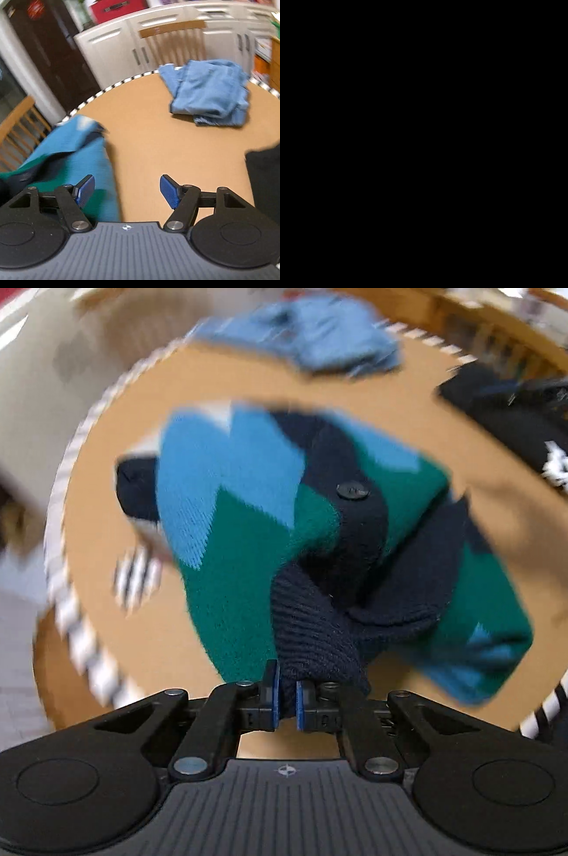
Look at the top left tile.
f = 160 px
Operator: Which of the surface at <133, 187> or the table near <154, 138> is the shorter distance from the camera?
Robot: The surface at <133, 187>
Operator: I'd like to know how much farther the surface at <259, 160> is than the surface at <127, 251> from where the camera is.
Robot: 18 centimetres
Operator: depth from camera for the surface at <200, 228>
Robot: 5 centimetres
